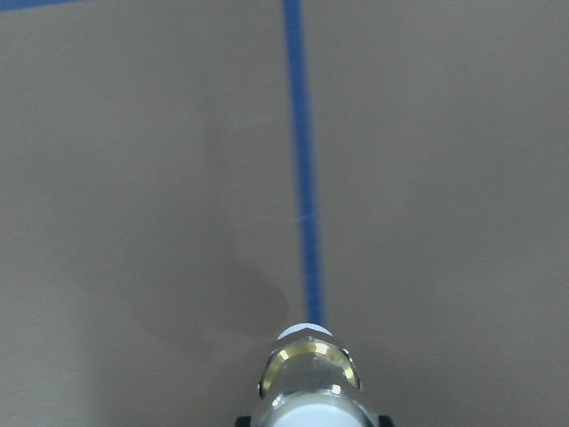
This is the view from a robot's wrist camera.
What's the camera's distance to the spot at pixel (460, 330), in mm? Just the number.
246
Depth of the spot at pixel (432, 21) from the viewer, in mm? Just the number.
230
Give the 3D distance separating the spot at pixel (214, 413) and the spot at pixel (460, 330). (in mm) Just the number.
157
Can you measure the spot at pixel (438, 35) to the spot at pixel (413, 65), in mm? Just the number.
21
